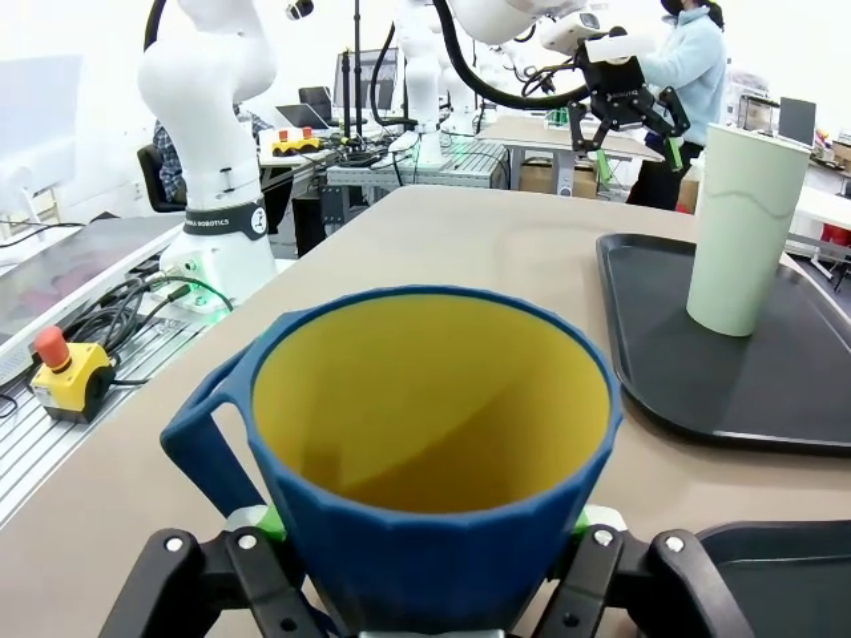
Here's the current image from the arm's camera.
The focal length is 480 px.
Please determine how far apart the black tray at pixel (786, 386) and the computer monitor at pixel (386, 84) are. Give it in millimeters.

2432

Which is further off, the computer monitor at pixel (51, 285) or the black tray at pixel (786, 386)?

computer monitor

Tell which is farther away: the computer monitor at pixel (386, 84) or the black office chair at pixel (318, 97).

black office chair

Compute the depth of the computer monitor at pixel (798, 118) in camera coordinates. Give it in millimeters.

2626

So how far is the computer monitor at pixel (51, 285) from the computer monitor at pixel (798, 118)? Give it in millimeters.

4327

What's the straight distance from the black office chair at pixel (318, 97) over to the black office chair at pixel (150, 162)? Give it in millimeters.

1859

